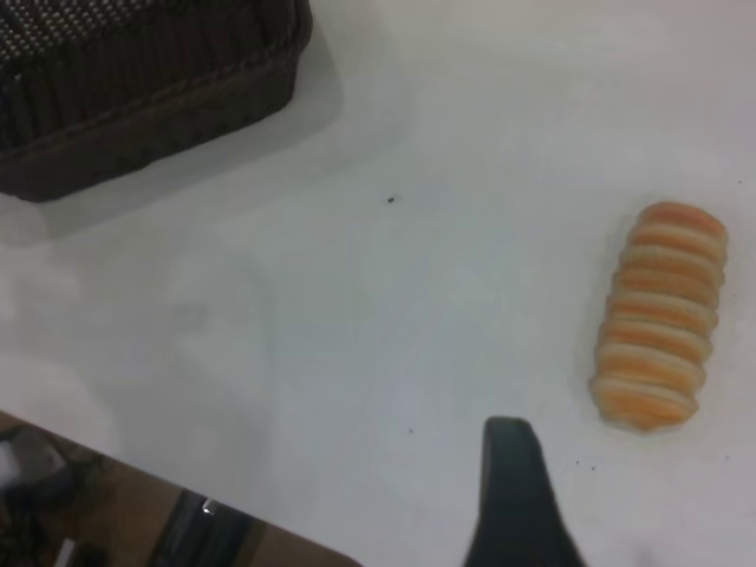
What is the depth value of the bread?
43.5 cm

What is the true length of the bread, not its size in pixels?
14.6 cm

